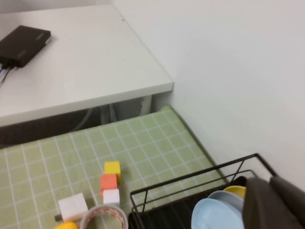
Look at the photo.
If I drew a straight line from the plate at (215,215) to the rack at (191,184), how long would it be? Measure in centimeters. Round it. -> roughly 16 centimeters
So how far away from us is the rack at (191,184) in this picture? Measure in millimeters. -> roughly 656 millimeters
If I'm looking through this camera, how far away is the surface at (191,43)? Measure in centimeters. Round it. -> roughly 72 centimeters
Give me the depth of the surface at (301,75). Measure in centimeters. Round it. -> roughly 47 centimeters
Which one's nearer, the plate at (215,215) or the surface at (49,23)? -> the plate at (215,215)
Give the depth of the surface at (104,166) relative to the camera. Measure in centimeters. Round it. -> roughly 66 centimeters
